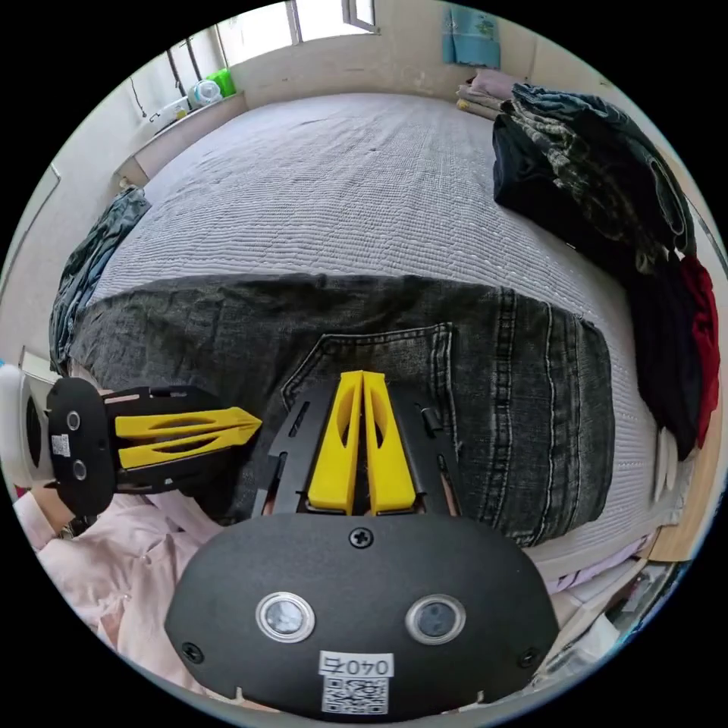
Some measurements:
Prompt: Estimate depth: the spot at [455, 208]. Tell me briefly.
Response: Roughly 25.4 cm from the viewpoint.

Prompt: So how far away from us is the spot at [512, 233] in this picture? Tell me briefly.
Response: About 23.8 cm from the camera.

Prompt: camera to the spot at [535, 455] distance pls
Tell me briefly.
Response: It's roughly 12.8 cm from the lens.

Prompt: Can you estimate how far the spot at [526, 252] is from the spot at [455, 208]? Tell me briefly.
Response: About 12.7 cm.

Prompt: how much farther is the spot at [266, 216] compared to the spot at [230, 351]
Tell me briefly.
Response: Looks like 7.9 cm.

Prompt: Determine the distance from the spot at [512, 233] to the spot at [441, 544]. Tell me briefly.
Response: It's about 38.4 cm.

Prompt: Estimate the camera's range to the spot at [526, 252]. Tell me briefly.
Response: Close to 22.8 cm.

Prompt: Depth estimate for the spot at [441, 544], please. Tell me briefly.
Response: Looks like 4.1 cm.

